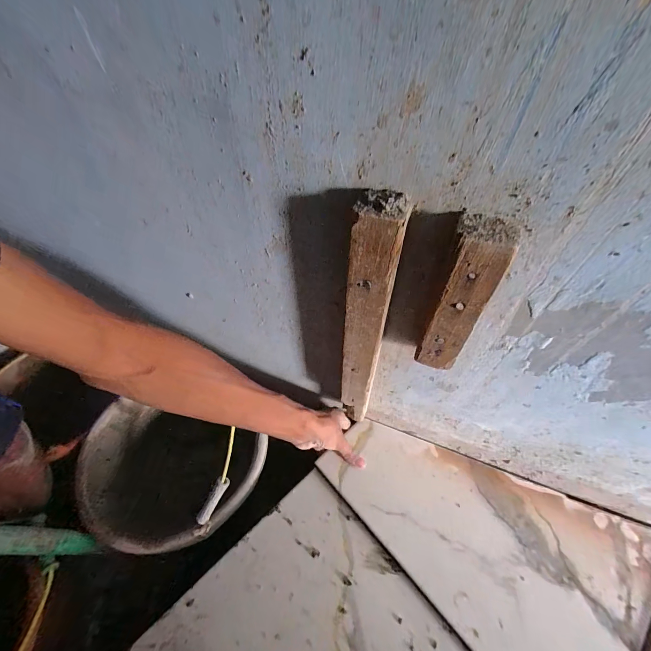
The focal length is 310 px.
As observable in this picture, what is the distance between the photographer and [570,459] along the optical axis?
0.378m

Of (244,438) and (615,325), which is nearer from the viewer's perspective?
(615,325)

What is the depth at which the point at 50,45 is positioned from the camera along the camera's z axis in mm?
218

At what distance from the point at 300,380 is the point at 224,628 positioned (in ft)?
1.032

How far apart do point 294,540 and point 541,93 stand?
1.676 ft

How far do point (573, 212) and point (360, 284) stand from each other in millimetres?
142

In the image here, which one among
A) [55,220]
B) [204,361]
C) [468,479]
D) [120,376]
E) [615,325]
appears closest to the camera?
[615,325]

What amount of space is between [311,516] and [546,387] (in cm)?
34.5

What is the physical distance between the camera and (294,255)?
293 millimetres

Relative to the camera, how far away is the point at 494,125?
0.165m

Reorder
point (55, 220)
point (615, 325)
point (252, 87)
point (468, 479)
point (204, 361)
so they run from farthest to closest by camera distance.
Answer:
point (468, 479) → point (55, 220) → point (204, 361) → point (615, 325) → point (252, 87)

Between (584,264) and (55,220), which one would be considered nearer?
(584,264)

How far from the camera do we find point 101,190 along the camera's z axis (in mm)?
336

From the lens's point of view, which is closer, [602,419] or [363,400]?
[602,419]

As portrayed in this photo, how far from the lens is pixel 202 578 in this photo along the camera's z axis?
0.406 m

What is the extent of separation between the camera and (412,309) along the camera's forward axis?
0.297 meters

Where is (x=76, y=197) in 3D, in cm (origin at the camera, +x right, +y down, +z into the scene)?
(-28.3, -14.5, 35.6)

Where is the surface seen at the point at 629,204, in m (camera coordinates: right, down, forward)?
(0.164, -0.065, 0.168)

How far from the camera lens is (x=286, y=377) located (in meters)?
0.512

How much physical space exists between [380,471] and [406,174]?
415mm

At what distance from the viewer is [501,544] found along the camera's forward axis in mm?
408

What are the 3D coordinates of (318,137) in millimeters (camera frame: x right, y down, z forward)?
(-4, -120, 200)

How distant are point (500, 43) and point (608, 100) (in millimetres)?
56
